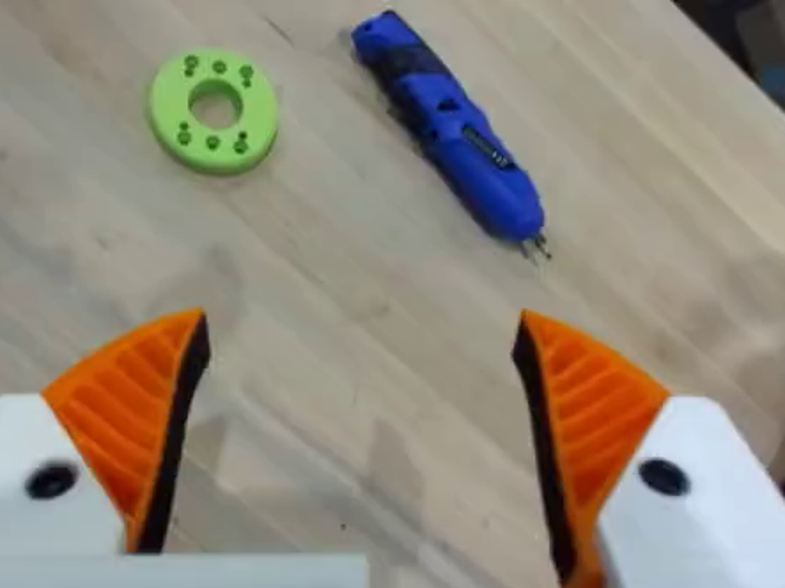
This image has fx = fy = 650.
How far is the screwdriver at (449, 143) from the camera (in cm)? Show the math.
Actual span ≈ 5.0 cm
Opposite edges: (430, 159), (485, 116)
Span in pixels = sqrt((485 - 430)^2 + (159 - 116)^2) = 70 px
Distance = focal length * actual span / span in pixels = 650 * 5.0 / 70 = 46.4 cm
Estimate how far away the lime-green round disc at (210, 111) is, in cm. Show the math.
Actual span ≈ 9.0 cm
Opposite edges: (146, 111), (277, 111)
Span in pixels = 277 - 146 = 131 px
Distance = focal length * actual span / span in pixels = 650 * 9.0 / 131 = 44.7 cm
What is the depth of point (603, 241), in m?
0.542
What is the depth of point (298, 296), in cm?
46.4
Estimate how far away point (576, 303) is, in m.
0.524
